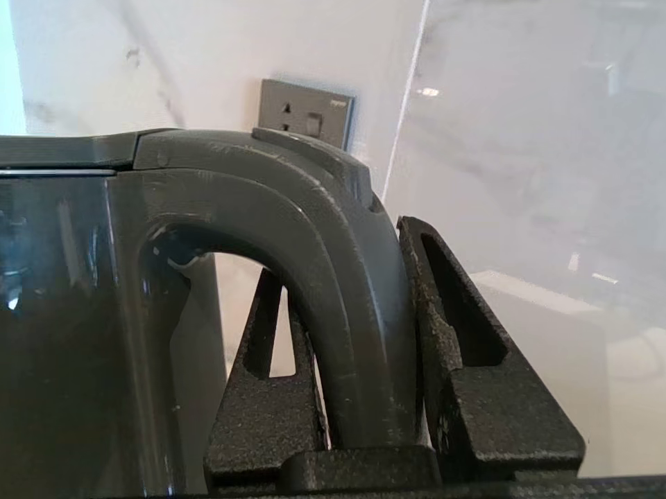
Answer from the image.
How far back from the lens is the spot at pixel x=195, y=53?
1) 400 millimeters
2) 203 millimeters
1
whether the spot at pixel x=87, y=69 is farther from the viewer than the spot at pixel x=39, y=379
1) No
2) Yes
2
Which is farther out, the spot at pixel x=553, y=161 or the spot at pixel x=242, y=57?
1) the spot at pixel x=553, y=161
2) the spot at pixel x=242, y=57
2
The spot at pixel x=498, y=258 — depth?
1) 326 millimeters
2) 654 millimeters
1
